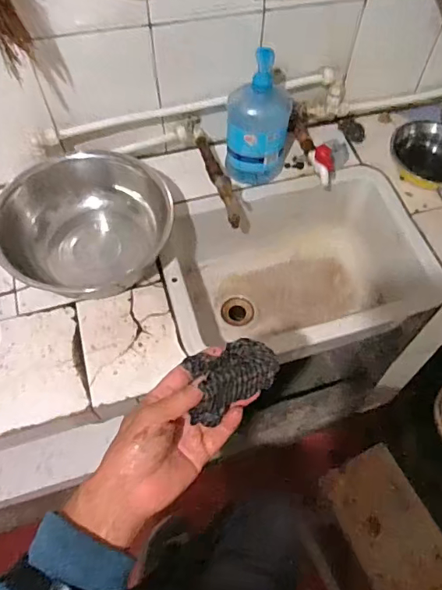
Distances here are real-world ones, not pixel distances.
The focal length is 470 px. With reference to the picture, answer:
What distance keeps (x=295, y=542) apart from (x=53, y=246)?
0.98 meters

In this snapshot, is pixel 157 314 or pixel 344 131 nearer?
pixel 157 314

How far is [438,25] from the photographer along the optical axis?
944 mm

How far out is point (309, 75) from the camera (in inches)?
38.21

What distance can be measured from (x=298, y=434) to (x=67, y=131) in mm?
943

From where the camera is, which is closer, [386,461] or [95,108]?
[95,108]

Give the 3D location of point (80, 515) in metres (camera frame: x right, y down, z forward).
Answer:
(-0.116, 0.187, 0.410)

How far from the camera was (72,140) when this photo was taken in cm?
94.7

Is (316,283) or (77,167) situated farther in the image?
(316,283)

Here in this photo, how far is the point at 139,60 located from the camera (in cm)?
87.3

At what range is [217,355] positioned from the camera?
47.3cm

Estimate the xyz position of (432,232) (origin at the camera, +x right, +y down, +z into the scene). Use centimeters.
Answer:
(45.3, -13.1, 96.7)

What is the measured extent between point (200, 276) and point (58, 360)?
1.293 ft

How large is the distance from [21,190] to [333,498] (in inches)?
34.49

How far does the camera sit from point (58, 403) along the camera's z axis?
797 millimetres

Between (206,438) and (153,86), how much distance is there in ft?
2.34

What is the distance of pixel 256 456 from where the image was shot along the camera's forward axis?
1.24 m

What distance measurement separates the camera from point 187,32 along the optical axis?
0.84 meters

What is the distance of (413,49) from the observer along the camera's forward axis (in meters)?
0.99

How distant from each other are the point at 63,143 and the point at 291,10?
49.5cm

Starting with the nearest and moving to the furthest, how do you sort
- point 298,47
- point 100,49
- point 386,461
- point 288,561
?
1. point 100,49
2. point 298,47
3. point 386,461
4. point 288,561

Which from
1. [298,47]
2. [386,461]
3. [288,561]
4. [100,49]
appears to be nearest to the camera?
[100,49]

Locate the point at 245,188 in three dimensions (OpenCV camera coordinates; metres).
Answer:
(0.058, -0.231, 1.025)
